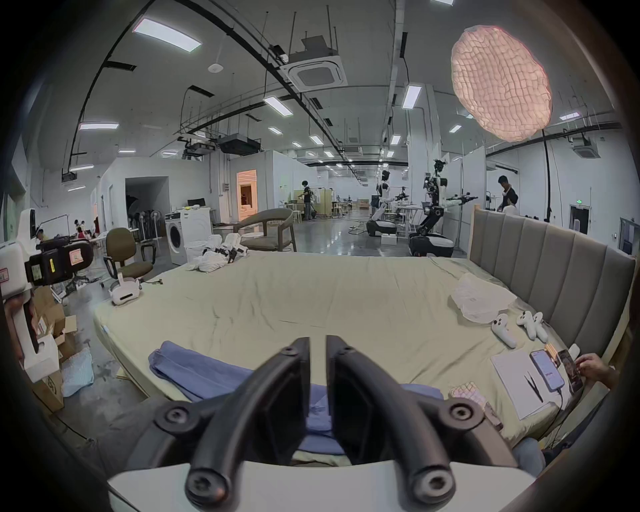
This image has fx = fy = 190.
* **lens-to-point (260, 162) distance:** 6.93 metres
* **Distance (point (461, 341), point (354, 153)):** 8.55 metres
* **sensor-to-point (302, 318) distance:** 0.58 metres
